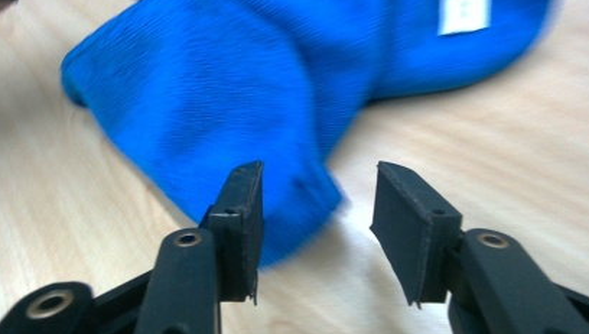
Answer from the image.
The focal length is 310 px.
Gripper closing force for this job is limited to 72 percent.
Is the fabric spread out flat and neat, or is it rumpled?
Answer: Rumpled and loosely bunched
Estimate, in the real 3D scene, the distance from pixel x=443, y=285 to pixel x=498, y=208. (in centimetres)
Answer: 8.0 cm
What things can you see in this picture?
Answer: Blue cloth with a white tag, black gripper fingers, light wood-look surface
If I'm looking through this camera, how far away is pixel x=481, y=178? (in centimetres)
Answer: 14.0 cm
Estimate how far the blue cloth at x=225, y=86 lies from the small white tag at x=464, y=10 in the physical scene. (in centimetres)
Answer: 13.5 cm
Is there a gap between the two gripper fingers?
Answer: Yes, the two fingers are held apart.
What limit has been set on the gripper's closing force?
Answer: 72 percent
